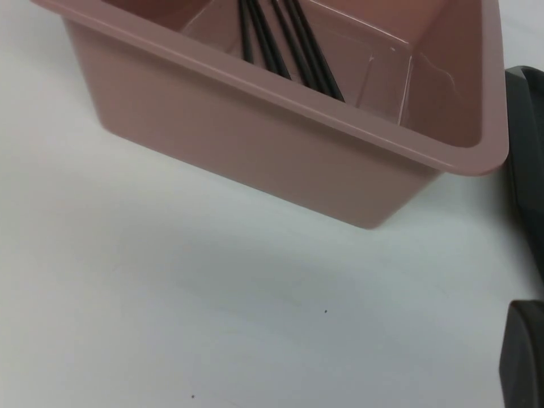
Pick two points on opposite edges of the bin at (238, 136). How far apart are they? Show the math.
Real size ~ 20.1 cm
Edges: (97, 114), (505, 114)
Size in pixels = 505 - 97 = 408 px
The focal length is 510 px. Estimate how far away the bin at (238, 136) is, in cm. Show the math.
Depth = focal length * real size / size in pixels = 510 * 20.1 / 408 = 25.1 cm
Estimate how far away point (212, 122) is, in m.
0.234
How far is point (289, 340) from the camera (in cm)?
23.2
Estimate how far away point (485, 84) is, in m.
0.274
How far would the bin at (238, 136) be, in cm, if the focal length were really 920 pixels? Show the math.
Depth = focal length * real size / size in pixels = 920 * 20.1 / 408 = 45.3 cm
